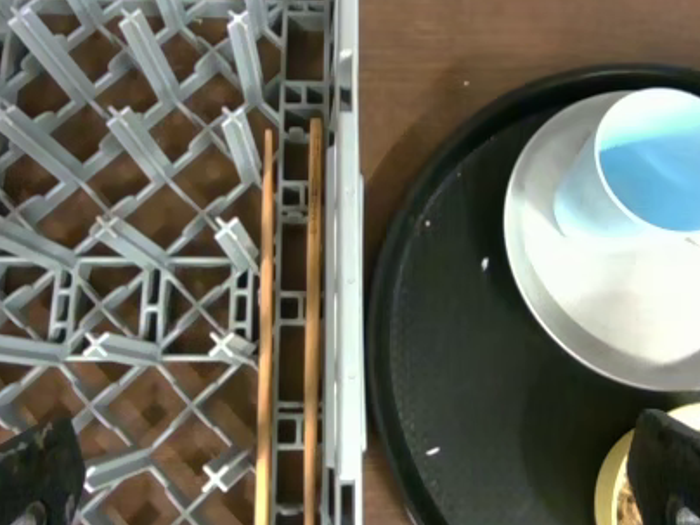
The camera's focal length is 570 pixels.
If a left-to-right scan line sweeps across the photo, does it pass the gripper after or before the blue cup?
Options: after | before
before
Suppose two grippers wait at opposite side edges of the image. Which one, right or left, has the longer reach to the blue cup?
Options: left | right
left
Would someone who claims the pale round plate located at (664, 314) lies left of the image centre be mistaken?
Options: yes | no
yes
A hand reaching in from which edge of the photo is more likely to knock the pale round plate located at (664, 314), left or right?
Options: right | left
right
